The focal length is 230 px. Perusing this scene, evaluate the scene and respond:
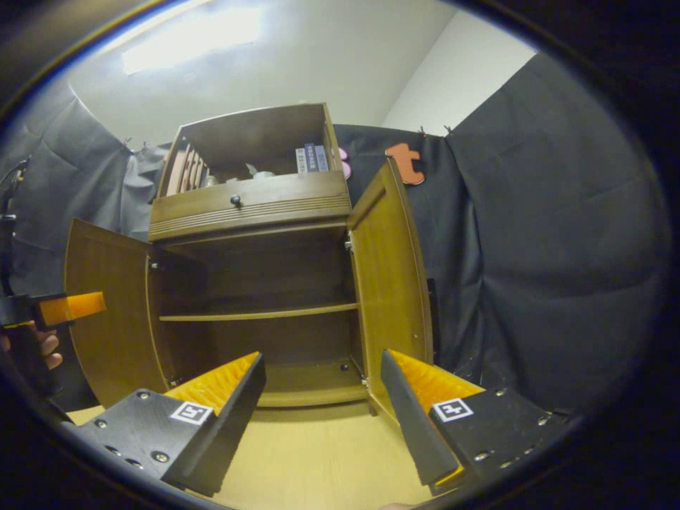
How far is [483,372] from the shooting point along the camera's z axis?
0.840 meters

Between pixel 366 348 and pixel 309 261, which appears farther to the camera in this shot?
pixel 309 261

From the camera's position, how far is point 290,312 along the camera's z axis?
485 millimetres

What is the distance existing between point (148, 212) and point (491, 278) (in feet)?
5.325

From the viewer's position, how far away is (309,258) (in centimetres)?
88.4

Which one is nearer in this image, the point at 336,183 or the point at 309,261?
the point at 336,183

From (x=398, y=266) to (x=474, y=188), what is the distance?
103.0cm

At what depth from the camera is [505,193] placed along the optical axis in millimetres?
805

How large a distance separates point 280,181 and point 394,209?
1.178ft

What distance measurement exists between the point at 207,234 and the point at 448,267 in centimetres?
96.6

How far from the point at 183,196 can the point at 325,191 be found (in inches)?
14.82

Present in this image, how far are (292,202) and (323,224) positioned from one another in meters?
0.094

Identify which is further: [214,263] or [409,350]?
[214,263]

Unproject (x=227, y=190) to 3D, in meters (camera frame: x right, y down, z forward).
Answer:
(-0.279, -0.188, 0.498)

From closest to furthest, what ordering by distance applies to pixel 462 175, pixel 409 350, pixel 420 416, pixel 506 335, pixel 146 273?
pixel 420 416 < pixel 409 350 < pixel 146 273 < pixel 506 335 < pixel 462 175

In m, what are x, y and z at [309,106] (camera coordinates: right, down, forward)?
(-0.094, -0.607, 0.647)

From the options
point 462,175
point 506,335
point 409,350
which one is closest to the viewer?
point 409,350

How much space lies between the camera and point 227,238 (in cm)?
50.5

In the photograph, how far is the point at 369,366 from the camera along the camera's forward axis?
0.454 m

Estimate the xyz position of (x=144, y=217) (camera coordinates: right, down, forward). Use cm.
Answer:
(-85.2, -20.0, 71.2)

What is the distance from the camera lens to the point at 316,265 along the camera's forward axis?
885mm

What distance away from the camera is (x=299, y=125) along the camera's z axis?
73.5 centimetres

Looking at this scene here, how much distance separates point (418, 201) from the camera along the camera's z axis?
40.38 inches
